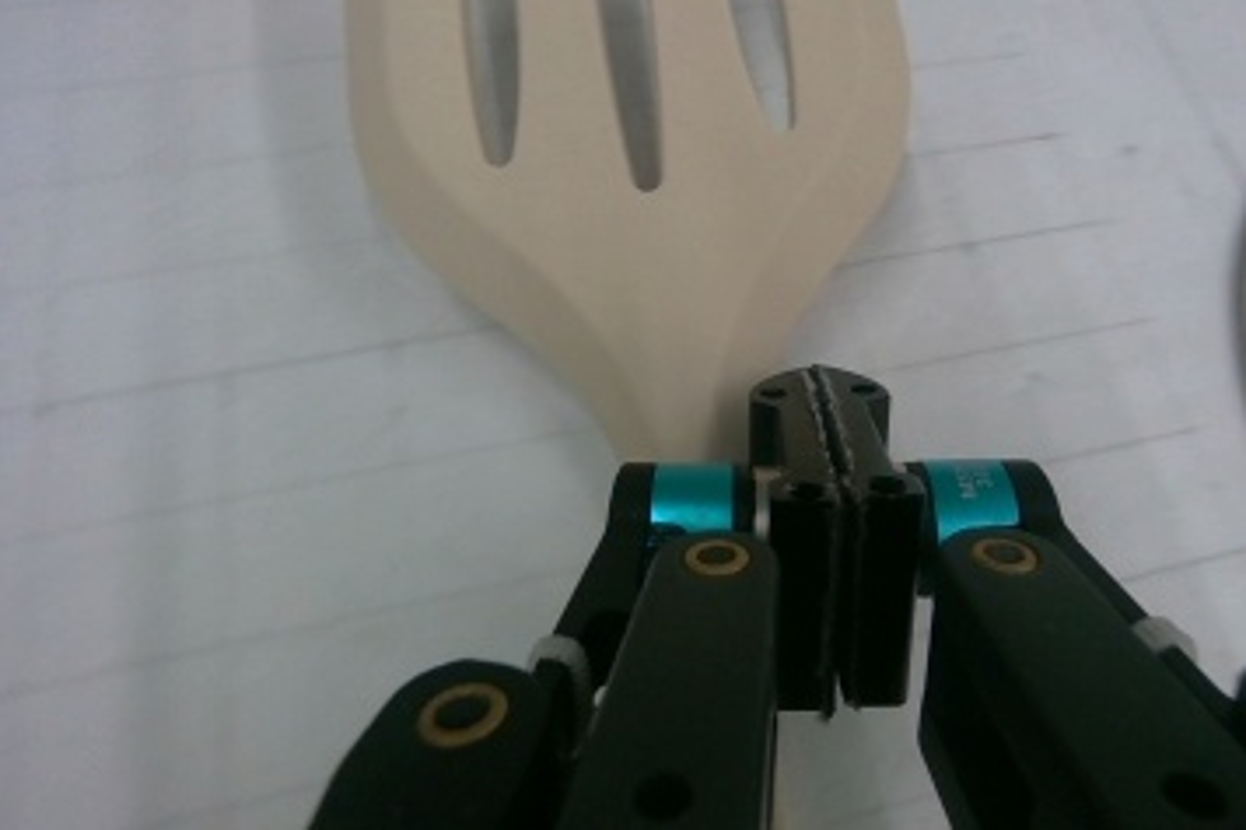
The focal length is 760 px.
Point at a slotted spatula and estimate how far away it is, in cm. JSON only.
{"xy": [652, 285], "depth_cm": 9.0}
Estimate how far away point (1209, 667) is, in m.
0.103
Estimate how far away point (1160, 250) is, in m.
0.130
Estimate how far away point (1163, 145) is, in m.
0.138
